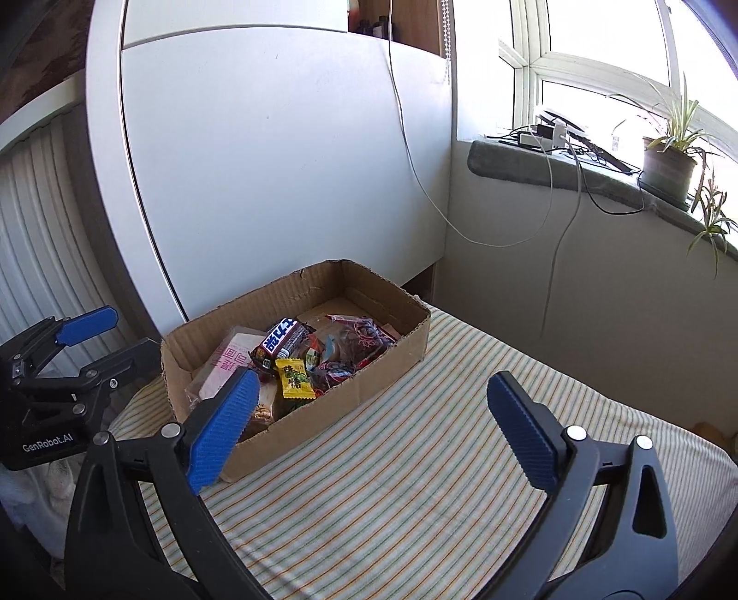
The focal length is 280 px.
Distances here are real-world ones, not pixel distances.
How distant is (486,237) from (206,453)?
0.679 m

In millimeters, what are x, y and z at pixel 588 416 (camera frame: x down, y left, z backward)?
(135, -234, -218)

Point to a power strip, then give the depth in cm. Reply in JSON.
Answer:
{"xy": [530, 141], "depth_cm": 52.6}

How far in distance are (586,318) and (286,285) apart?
618mm

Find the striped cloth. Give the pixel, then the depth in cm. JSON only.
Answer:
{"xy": [415, 485], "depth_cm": 19.6}

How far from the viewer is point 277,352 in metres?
0.255

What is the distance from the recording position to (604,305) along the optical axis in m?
0.464

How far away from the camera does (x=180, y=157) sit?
22.6 cm

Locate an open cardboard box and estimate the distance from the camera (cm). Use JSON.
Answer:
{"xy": [383, 365], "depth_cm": 24.7}

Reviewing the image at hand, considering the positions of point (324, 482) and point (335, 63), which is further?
point (335, 63)

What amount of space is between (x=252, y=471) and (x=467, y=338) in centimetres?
28.0

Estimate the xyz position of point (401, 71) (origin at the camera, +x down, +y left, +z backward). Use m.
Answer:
(-0.390, -0.052, -0.391)

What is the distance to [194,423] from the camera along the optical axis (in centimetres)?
6.8

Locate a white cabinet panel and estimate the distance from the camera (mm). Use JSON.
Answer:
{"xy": [277, 162], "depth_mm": 321}

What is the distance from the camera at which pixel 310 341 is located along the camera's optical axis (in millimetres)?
286

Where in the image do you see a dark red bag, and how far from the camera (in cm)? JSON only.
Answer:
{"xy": [360, 337], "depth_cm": 27.0}

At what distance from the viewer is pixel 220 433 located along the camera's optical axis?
74 millimetres

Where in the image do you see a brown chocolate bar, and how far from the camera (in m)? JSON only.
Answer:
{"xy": [282, 339], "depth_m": 0.269}

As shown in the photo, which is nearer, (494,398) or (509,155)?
(494,398)

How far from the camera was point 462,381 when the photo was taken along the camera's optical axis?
11.09 inches

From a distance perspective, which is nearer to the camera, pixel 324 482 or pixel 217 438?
pixel 217 438

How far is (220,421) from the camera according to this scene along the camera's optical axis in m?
0.075

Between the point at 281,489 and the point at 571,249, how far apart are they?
2.075 ft
